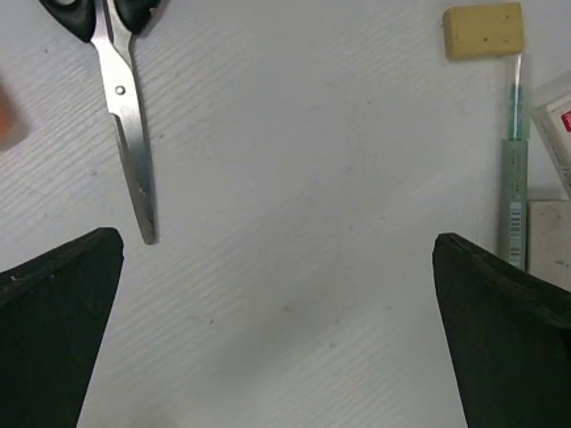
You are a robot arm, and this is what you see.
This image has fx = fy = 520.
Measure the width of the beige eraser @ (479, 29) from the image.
Around 2.2 cm across.

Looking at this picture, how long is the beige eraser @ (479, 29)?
It's 3.4 cm long.

